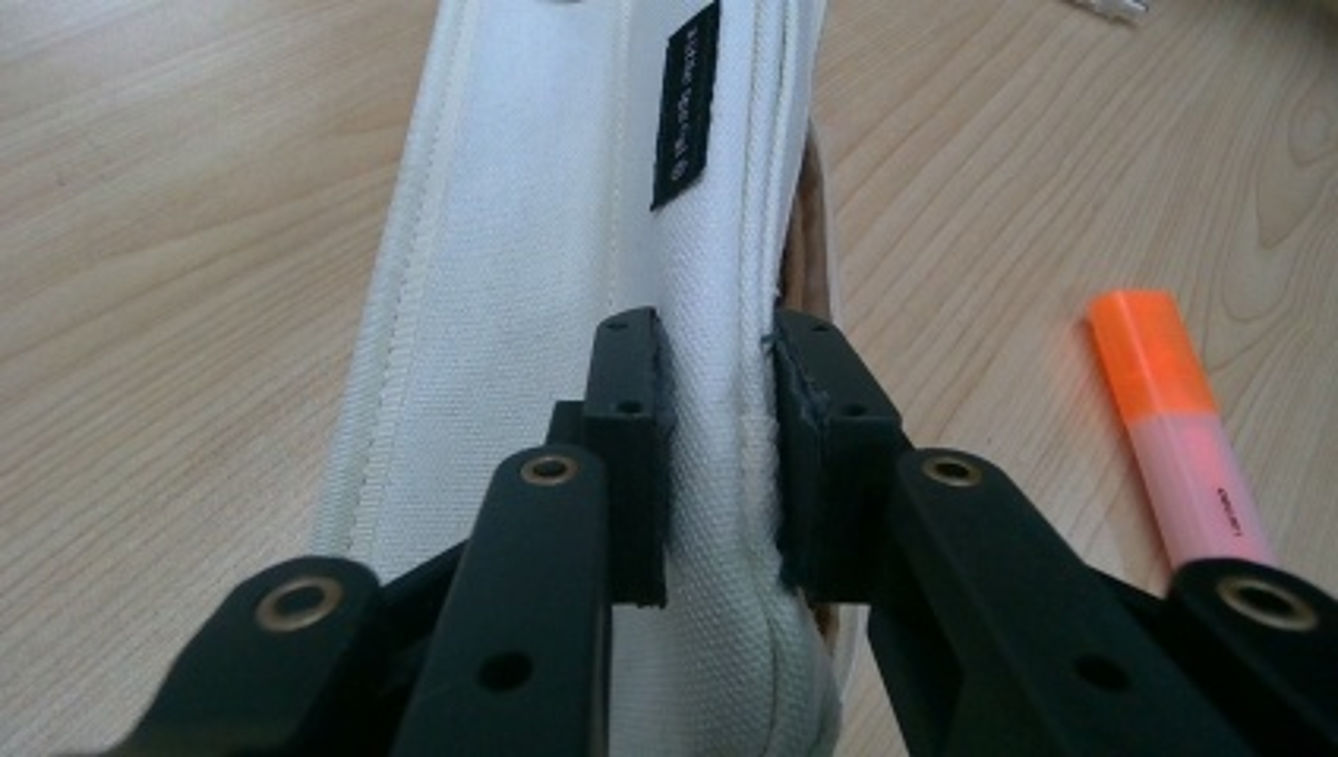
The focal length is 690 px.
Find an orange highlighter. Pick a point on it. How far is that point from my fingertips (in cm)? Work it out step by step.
Where the fingertips would meet: at (730, 391), depth ≈ 11.2 cm
Orange highlighter: at (1200, 496), depth ≈ 17.8 cm
Forward = object depth - fingertip depth = 17.8 - 11.2 = 6.6 cm
Right of the fingertips ≈ 13.0 cm
Down from the fingertips ≈ 2.9 cm
Total distance = √(forward² + right² + down²) = √(6.6² + 13.0² + 2.9²) = 14.9 cm
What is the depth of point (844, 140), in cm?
22.5
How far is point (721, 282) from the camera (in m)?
0.109
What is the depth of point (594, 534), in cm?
6.5
